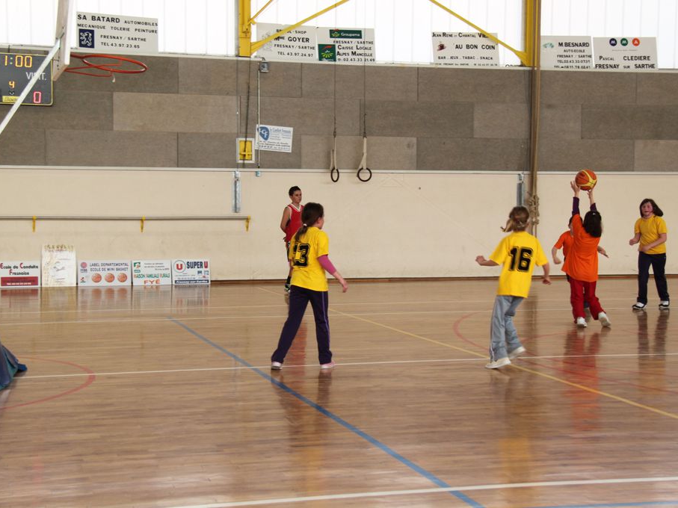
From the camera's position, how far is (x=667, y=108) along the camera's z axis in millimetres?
17729

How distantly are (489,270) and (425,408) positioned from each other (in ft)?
41.4

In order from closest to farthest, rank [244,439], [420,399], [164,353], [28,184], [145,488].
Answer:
1. [145,488]
2. [244,439]
3. [420,399]
4. [164,353]
5. [28,184]

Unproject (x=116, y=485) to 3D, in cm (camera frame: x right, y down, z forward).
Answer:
(-104, 108, 367)

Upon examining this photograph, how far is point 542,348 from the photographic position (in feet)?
26.0

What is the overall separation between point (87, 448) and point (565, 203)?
14939mm

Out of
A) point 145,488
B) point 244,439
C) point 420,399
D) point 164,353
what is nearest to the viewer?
point 145,488

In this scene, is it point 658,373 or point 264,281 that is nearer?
point 658,373

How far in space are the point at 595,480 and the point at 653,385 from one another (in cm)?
259

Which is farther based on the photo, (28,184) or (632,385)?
(28,184)

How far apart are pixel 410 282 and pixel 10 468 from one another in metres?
13.3

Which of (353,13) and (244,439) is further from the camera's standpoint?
(353,13)

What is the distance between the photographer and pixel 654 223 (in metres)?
11.4

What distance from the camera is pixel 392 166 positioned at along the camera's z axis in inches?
669

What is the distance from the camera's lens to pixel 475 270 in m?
17.5

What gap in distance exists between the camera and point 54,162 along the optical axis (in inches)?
605

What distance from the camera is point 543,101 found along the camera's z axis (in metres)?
17.4

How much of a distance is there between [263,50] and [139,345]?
977cm

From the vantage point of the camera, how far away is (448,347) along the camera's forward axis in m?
7.93

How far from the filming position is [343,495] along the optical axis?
3.54 metres

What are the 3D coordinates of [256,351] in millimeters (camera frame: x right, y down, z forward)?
(-800, 949, 7651)

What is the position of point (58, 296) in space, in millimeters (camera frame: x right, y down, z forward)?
(-4750, 728, 13288)

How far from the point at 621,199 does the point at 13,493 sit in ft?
53.8
